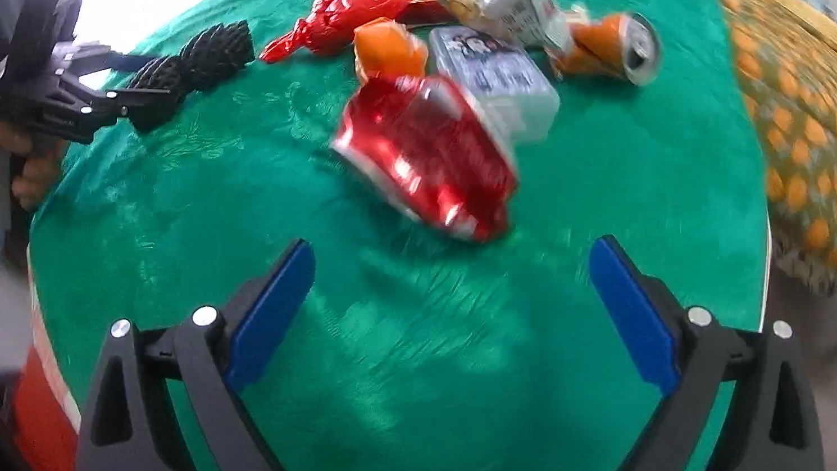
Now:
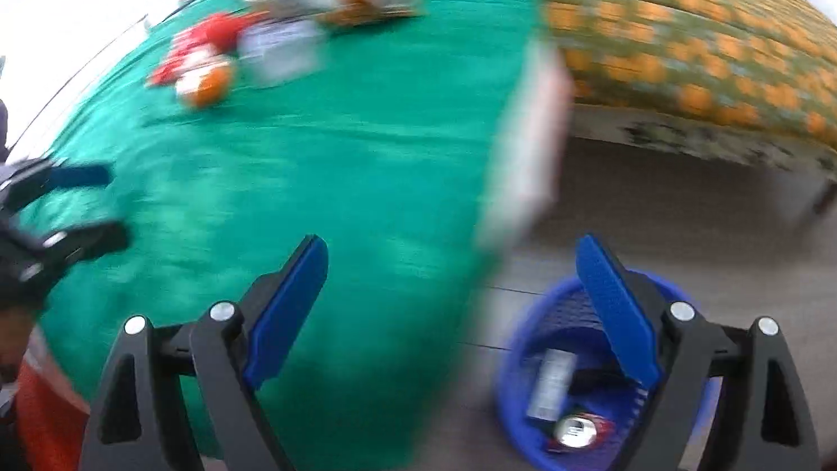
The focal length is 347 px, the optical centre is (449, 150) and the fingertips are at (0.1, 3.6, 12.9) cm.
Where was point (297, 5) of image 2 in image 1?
[523, 30]
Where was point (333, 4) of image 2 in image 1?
[568, 43]
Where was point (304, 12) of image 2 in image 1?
[520, 38]
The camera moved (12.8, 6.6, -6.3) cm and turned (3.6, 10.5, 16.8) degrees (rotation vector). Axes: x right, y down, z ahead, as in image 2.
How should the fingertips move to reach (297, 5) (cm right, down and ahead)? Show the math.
Match in image 1: (523, 30)
Lens distortion: too large to triangulate
Estimated depth ~ 27.4 cm
Right of the camera ~ -13.9 cm
Down from the camera ~ -13.2 cm
Offset = (right, down, depth) - fingertips = (-13.9, -13.2, 27.4) - (0.1, 3.6, 12.9) = (-14.0, -16.8, 14.5) cm
Would closing now pinch that exact spot? no
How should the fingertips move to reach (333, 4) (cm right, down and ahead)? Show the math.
Match in image 1: (568, 43)
Lens distortion: too large to triangulate
Estimated depth ~ 29.7 cm
Right of the camera ~ -11.1 cm
Down from the camera ~ -13.9 cm
Offset = (right, down, depth) - fingertips = (-11.1, -13.9, 29.7) - (0.1, 3.6, 12.9) = (-11.2, -17.5, 16.8) cm
Would closing now pinch that exact spot? no
